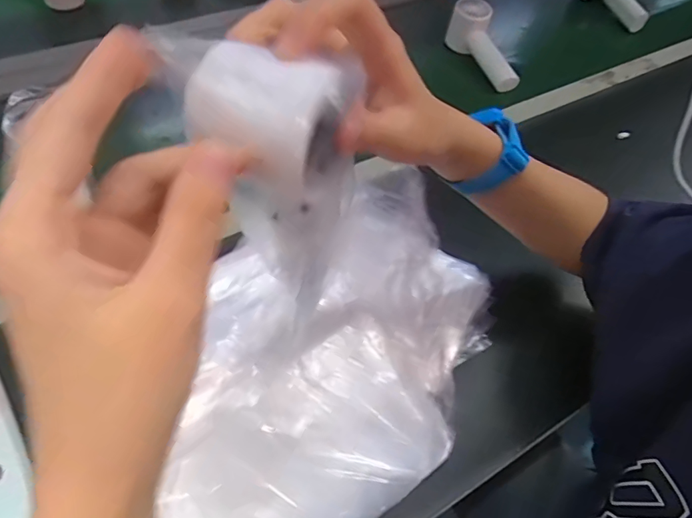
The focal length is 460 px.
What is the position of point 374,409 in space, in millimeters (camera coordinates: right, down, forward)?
(22, 116, 359)

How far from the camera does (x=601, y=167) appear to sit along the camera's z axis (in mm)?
706

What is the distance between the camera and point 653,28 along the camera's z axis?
0.804 meters

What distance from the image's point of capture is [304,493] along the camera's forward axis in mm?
333

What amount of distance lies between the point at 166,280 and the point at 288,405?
23.4cm

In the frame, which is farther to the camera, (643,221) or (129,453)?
(643,221)

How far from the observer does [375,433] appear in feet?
1.156

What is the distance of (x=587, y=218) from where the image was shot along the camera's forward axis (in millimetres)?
372

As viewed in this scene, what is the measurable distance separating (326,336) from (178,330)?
0.801 feet

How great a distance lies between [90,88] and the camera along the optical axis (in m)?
0.151

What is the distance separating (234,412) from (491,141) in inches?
10.18

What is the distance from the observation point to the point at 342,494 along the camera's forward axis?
0.337 m

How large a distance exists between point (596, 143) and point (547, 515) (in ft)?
1.676

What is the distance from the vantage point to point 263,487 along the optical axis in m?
0.329

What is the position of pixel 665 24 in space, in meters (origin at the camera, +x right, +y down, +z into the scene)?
(0.566, -0.416, 0.809)

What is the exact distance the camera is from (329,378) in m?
0.365

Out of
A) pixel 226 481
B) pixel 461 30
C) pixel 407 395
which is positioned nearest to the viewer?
pixel 226 481

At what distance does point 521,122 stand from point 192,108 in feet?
1.884

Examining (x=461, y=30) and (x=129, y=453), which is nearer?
(x=129, y=453)

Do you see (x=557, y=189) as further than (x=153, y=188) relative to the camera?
Yes

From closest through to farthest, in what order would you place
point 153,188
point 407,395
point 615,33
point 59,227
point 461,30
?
point 59,227
point 153,188
point 407,395
point 461,30
point 615,33

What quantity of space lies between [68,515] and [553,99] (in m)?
0.705

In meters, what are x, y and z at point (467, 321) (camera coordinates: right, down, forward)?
(0.118, 0.061, 0.446)
